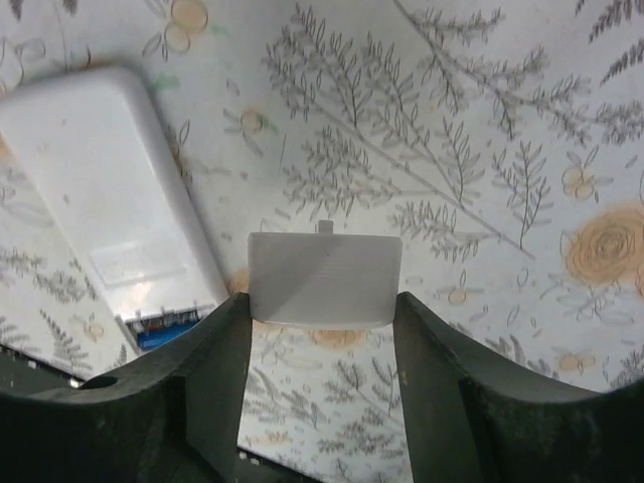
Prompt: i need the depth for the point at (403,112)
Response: Approximately 17.4 cm

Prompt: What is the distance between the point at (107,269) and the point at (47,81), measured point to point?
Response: Approximately 7.6 cm

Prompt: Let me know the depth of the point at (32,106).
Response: Approximately 15.1 cm

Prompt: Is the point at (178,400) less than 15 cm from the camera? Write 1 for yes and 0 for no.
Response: 1

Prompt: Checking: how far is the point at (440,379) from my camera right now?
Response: Approximately 8.7 cm

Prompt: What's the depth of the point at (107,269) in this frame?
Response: Approximately 18.7 cm

